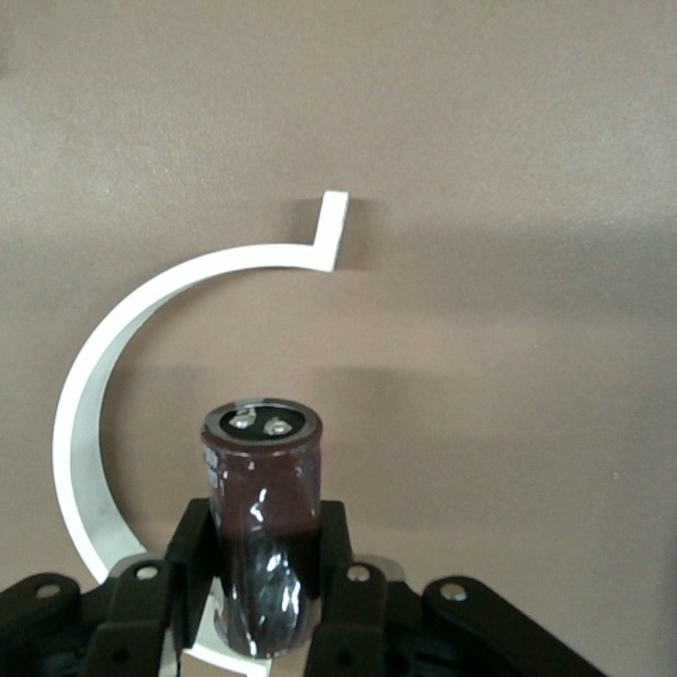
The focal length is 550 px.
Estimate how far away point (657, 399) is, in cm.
19.8
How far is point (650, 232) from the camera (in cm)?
18.6
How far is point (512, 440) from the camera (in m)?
0.21
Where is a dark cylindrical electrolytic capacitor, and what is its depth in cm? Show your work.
Position in the image: (261, 443)
Edges: (217, 527), (318, 527)
Apparent span = 318 − 217 = 101 px
True span ≈ 2.5 cm
Distance = focal length × true span ÷ apparent span = 550 × 2.5 ÷ 101 = 13.6 cm
